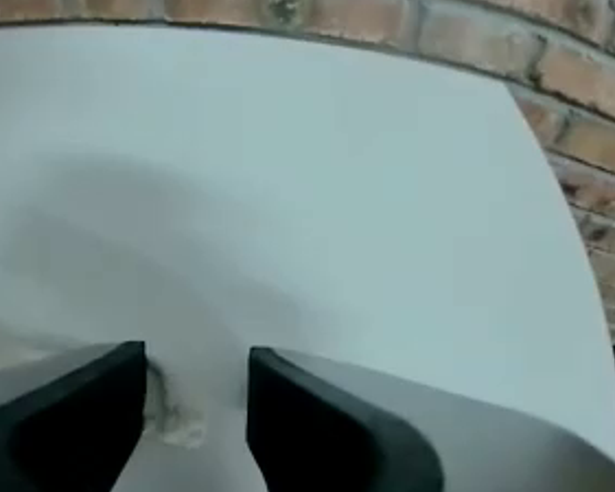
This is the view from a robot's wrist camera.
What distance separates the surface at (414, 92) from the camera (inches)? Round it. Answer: 9
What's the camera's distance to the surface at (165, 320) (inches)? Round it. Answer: 4
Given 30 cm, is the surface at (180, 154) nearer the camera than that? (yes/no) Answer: yes
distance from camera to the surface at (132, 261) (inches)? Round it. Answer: 5
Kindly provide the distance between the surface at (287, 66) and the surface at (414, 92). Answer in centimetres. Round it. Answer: 10
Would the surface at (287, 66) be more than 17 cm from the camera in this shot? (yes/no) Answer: yes
